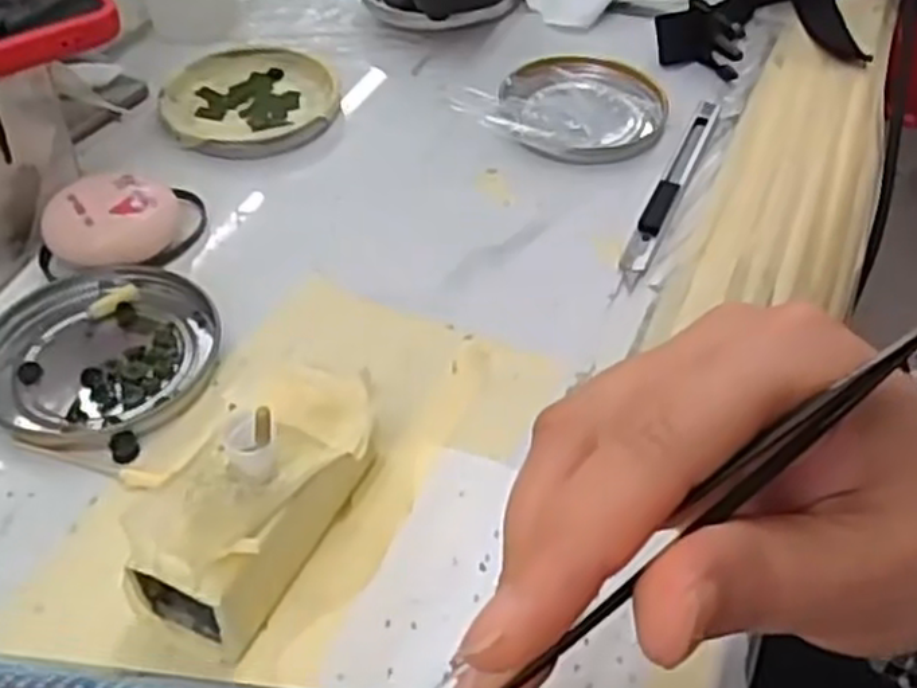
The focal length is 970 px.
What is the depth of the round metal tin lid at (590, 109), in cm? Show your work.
Edge pixels: (496, 95), (665, 123)
Actual size ≈ 8.2 cm
Size in pixels = √((665 - 496)² + (123 - 95)²) = 171 px
Distance = focal length × actual size / size in pixels = 970 × 8.2 / 171 = 46.5 cm
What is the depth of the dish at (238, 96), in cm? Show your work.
Edge pixels: (157, 108), (341, 97)
Actual size ≈ 8.6 cm
Size in pixels = √((341 - 157)² + (108 - 97)²) = 184 px
Distance = focal length × actual size / size in pixels = 970 × 8.6 / 184 = 45.3 cm
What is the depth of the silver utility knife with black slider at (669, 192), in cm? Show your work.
Edge pixels: (712, 102), (627, 278)
Actual size ≈ 8.6 cm
Size in pixels = √((712 - 627)² + (278 - 102)²) = 195 px
Distance = focal length × actual size / size in pixels = 970 × 8.6 / 195 = 42.8 cm
